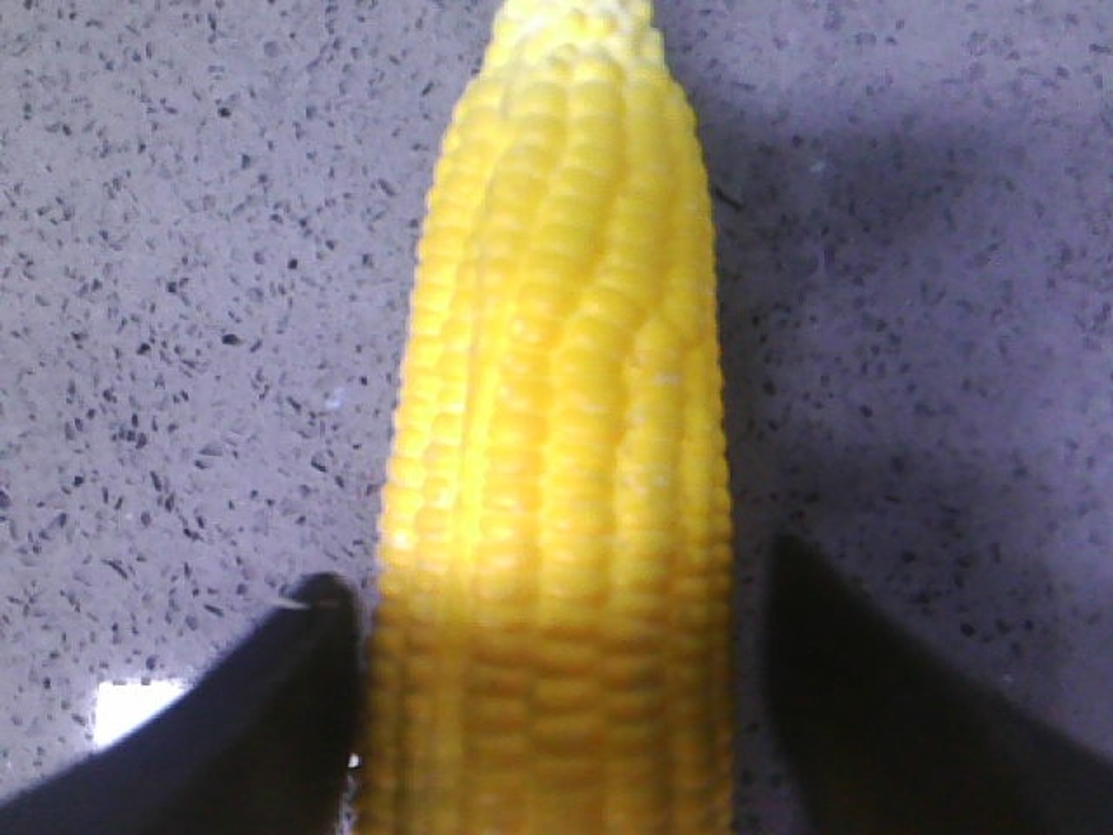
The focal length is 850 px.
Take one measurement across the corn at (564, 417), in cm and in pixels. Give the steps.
Real size ≈ 4.5 cm
Opposite edges: (395, 417), (720, 417)
Apparent size = 720 - 395 = 325 px
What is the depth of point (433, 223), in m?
0.122
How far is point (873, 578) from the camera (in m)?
0.146
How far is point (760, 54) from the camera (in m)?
0.158
